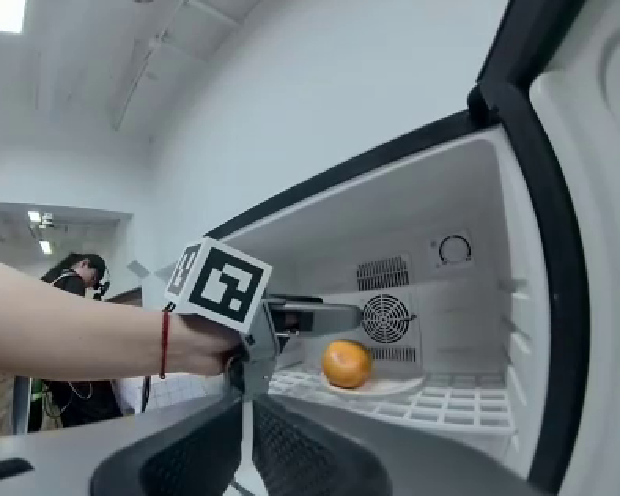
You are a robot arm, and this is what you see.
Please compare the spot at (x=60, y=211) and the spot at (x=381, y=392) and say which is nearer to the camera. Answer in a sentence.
Of the spot at (x=60, y=211) and the spot at (x=381, y=392), the camera is closer to the spot at (x=381, y=392).
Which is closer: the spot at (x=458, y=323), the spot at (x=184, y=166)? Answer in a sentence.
Of the spot at (x=184, y=166) and the spot at (x=458, y=323), the one nearer the lens is the spot at (x=458, y=323).
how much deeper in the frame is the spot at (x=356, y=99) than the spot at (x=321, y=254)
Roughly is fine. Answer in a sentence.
The depth gap between the spot at (x=321, y=254) and the farther spot at (x=356, y=99) is 17 in.
